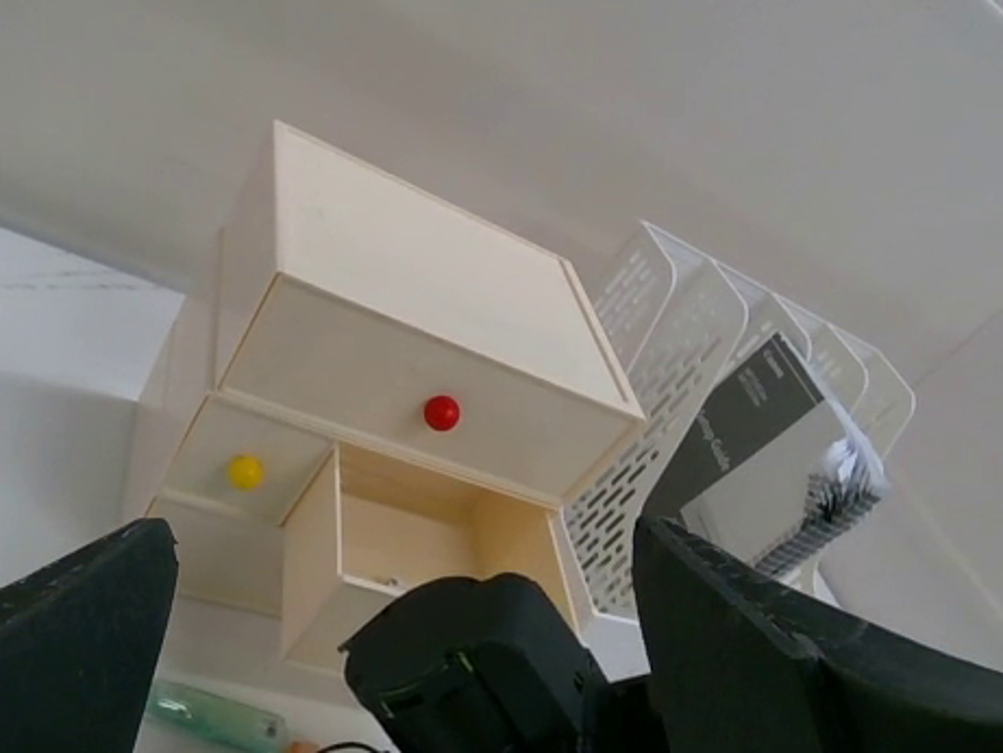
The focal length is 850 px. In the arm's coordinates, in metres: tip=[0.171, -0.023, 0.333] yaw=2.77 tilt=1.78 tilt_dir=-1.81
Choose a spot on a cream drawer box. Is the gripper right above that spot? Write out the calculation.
Cream drawer box: at (368, 301)
Spot straight below the gripper: below the image
Gap right in the image ≈ 0.023 m
Gap up in the image ≈ 0.257 m
Image right, in the arm's axes = (cos(yaw), sin(yaw)) = (cos(2.77), sin(2.77)) = (-0.932, 0.363)
Image up, in the arm's axes = (-sin(yaw), cos(yaw)) = (-0.363, -0.932)
Move = gap right · image right + gap up · image up = 0.023 · (-0.932, 0.363) + 0.257 · (-0.363, -0.932) = (-0.115, -0.231) m
Goal = tip + move = (0.171, -0.023) + (-0.115, -0.231) = (0.056, -0.254) m
Length of the move = √((-0.115)² + (-0.231)²) = 0.258 m
Lined up (within 0.02 m)? 0.258 ≥ 0.02, so no
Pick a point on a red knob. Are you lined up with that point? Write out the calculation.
Red knob: at (440, 410)
Spot straight below the gripper: below the image
Gap right in the image ≈ 0.086 m
Gap up in the image ≈ 0.258 m
Image right, in the arm's axes = (cos(yaw), sin(yaw)) = (cos(2.77), sin(2.77)) = (-0.932, 0.363)
Image up, in the arm's axes = (-sin(yaw), cos(yaw)) = (-0.363, -0.932)
Move = gap right · image right + gap up · image up = 0.086 · (-0.932, 0.363) + 0.258 · (-0.363, -0.932) = (-0.174, -0.209) m
Goal = tip + move = (0.171, -0.023) + (-0.174, -0.209) = (-0.003, -0.232) m
Length of the move = √((-0.174)² + (-0.209)²) = 0.272 m
Lined up (within 0.02 m)? 0.272 ≥ 0.02, so no
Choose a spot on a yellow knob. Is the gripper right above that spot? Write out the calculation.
Yellow knob: at (242, 473)
Spot straight below the gripper: below the image
Gap right in the image ≈ 0.011 m
Gap up in the image ≈ 0.246 m
Image right, in the arm's axes = (cos(yaw), sin(yaw)) = (cos(2.77), sin(2.77)) = (-0.932, 0.363)
Image up, in the arm's axes = (-sin(yaw), cos(yaw)) = (-0.363, -0.932)
Move = gap right · image right + gap up · image up = 0.011 · (-0.932, 0.363) + 0.246 · (-0.363, -0.932) = (-0.100, -0.225) m
Goal = tip + move = (0.171, -0.023) + (-0.100, -0.225) = (0.071, -0.248) m
Length of the move = √((-0.100)² + (-0.225)²) = 0.246 m
Lined up (within 0.02 m)? 0.246 ≥ 0.02, so no
